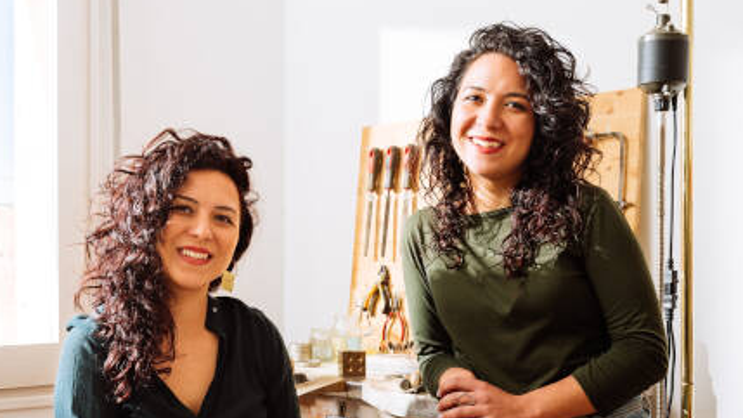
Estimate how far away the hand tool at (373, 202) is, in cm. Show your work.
Edges: (377, 147), (368, 257)
Actual span across the line of sight ≈ 32.0 cm
Apparent span = √((377 - 368)² + (257 - 147)²) = 110 px
Focal length ≈ 910 px
Depth = focal length · actual span / apparent span = 910 · 32.0 / 110 = 264.7 cm
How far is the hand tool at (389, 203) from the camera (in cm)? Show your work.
Edges: (395, 146), (385, 258)
Actual span across the line of sight ≈ 32.2 cm
Apparent span = √((395 - 385)² + (258 - 146)²) = 112 px
Depth = focal length · actual span / apparent span = 910 · 32.2 / 112 = 261.6 cm
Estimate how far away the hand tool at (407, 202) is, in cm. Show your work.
Edges: (404, 145), (395, 262)
Actual span across the line of sight ≈ 32.8 cm
Apparent span = √((404 - 395)² + (262 - 145)²) = 117 px
Depth = focal length · actual span / apparent span = 910 · 32.8 / 117 = 255.1 cm
